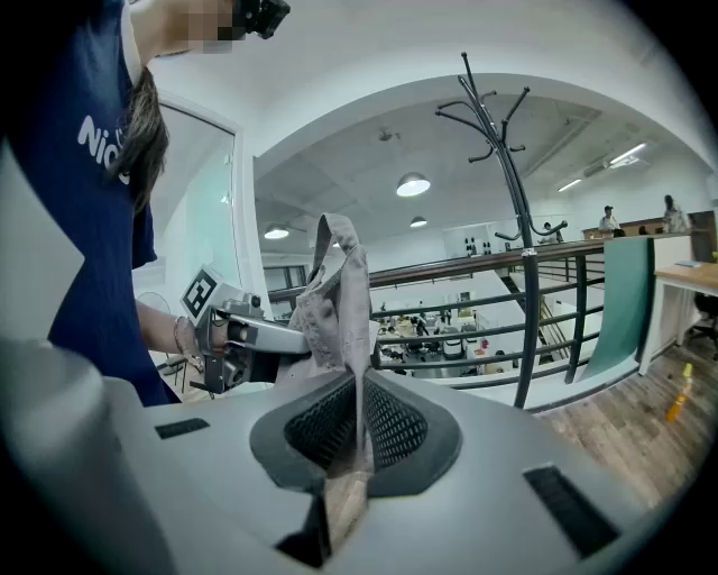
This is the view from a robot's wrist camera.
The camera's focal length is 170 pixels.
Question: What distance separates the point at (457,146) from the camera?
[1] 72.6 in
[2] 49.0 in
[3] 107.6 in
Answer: 3

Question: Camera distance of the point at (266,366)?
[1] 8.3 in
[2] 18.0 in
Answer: 1

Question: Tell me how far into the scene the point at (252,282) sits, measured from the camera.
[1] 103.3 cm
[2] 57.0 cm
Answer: 1

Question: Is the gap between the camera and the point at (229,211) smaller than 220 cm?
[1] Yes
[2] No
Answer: 1

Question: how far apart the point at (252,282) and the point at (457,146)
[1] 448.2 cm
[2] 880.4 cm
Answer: 1

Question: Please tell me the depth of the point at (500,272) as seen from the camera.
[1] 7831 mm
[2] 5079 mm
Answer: 2

